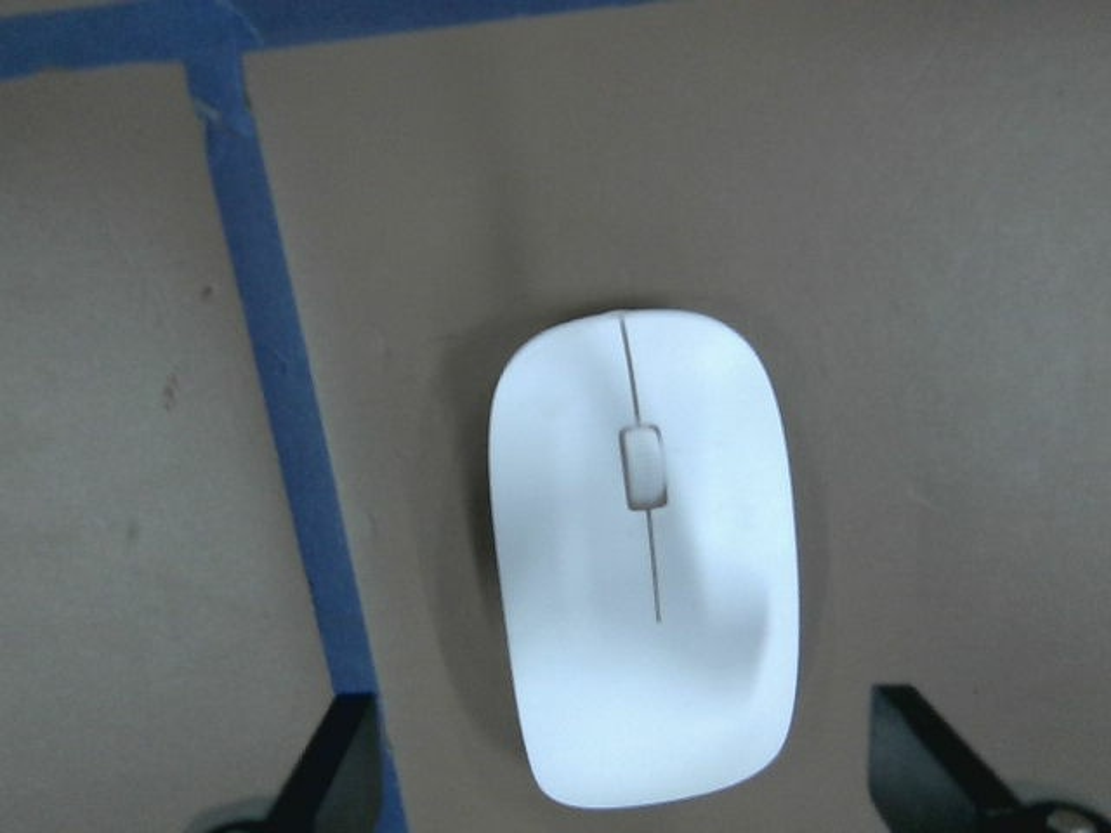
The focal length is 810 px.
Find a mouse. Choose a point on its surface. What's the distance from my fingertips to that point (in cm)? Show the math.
Where the fingertips would meet: at (618, 707), depth ≈ 16.0 cm
Mouse: at (643, 507), depth ≈ 14.5 cm
Ahead = object depth - fingertip depth = 14.5 - 16.0 = -1.5 cm
Right of the fingertips ≈ 0.3 cm
Down from the fingertips ≈ -4.1 cm
Distance = sqrt(ahead^2 + right^2 + down^2) = sqrt((-1.5)^2 + 0.3^2 + (-4.1)^2) = 4.4 cm
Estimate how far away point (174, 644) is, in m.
0.170
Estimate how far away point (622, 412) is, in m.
0.142
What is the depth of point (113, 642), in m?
0.169
